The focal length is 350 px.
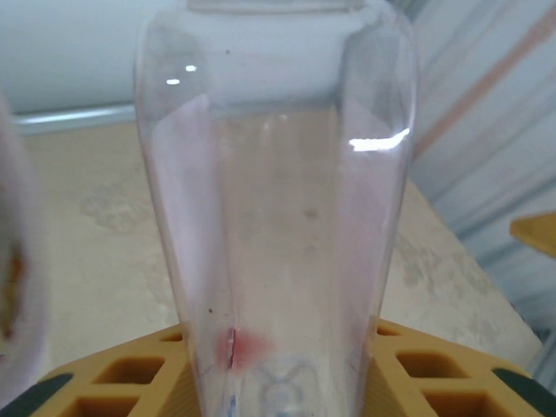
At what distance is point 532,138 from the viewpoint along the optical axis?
65.8 cm

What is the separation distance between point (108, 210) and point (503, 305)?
75.2cm

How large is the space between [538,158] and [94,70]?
0.826 metres

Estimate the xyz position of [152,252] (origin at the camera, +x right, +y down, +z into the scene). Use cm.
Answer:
(-17.4, 6.1, 47.7)

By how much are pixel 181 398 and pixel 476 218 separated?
2.801 feet

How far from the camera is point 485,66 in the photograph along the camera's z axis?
68.4 centimetres

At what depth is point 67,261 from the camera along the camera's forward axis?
42.8 centimetres

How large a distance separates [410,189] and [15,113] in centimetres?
77.1

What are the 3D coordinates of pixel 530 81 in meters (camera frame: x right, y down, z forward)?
(0.469, -0.237, 0.636)

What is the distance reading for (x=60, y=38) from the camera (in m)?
0.504

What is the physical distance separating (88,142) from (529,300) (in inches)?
35.98

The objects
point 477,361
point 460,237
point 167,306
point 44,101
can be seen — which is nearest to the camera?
point 477,361

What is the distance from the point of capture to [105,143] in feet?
1.777

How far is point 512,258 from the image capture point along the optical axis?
2.437 feet

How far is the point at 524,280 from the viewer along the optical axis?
0.737 metres

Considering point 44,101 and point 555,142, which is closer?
point 44,101

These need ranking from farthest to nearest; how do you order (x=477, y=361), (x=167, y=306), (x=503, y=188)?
1. (x=503, y=188)
2. (x=167, y=306)
3. (x=477, y=361)

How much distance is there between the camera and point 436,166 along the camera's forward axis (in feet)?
2.691

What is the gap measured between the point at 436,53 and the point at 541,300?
1.869 ft

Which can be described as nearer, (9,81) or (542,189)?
(9,81)

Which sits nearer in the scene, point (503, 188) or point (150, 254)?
point (150, 254)

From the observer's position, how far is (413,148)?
848 mm

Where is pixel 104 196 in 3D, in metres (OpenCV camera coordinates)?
(-0.251, -0.017, 0.492)
